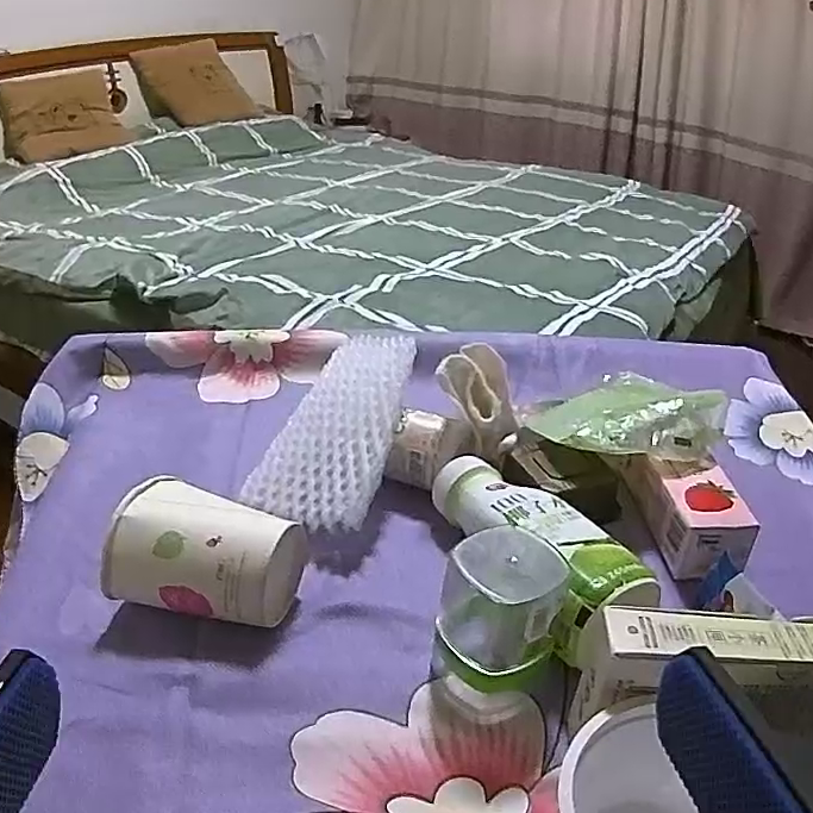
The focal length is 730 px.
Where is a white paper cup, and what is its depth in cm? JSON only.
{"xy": [185, 548], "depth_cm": 34.5}
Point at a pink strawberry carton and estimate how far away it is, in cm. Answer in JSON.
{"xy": [700, 520], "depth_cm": 38.0}
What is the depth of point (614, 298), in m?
1.242
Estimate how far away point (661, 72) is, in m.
2.599
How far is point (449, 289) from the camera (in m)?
1.276
